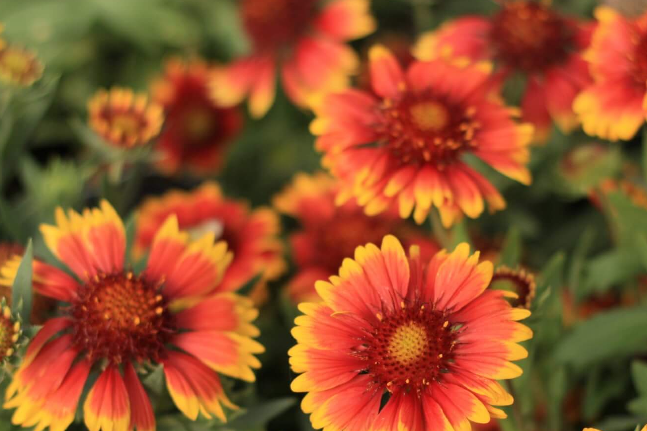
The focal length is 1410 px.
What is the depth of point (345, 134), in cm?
46.4
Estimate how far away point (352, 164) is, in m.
0.456
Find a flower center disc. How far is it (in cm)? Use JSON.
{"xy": [120, 319], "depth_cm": 43.0}
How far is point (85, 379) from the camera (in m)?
0.427
